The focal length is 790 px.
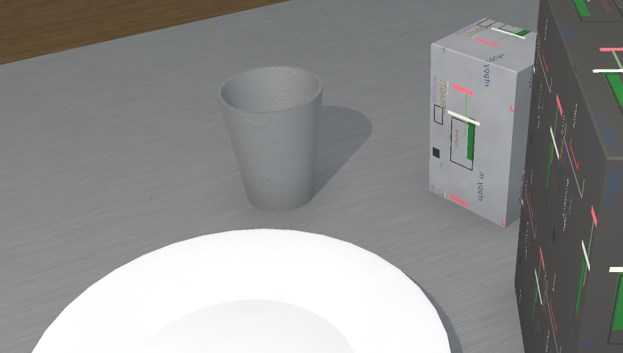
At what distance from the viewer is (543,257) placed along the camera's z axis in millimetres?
407

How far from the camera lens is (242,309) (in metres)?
0.523

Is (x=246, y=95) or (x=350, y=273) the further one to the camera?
(x=246, y=95)

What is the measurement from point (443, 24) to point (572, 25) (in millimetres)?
552

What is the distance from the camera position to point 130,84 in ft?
2.736

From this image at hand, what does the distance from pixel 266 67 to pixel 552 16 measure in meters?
0.285

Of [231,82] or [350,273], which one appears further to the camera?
[231,82]

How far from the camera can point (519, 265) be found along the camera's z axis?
19.85 inches

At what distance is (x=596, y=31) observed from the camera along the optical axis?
0.358 meters

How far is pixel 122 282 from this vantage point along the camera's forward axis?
1.742 feet

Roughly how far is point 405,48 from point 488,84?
334 millimetres

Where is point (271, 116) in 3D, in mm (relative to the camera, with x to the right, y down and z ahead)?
(-28, -42, 560)

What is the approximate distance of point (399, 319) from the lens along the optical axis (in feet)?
1.601

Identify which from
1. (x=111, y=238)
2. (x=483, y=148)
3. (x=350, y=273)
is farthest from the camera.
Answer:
(x=111, y=238)

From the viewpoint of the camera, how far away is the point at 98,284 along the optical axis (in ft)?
1.725

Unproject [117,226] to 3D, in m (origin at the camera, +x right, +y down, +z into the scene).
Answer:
(-0.152, 0.039, 0.619)

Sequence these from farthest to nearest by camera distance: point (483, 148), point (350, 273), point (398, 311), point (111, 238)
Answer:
point (111, 238) → point (483, 148) → point (350, 273) → point (398, 311)

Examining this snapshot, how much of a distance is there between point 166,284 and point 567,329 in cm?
28.6

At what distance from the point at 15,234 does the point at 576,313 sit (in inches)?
17.83

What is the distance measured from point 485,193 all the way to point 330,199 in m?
0.123

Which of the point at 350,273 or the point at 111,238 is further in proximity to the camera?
the point at 111,238

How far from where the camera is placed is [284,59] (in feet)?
2.812

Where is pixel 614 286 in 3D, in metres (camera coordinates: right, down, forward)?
(0.115, 0.042, 0.301)
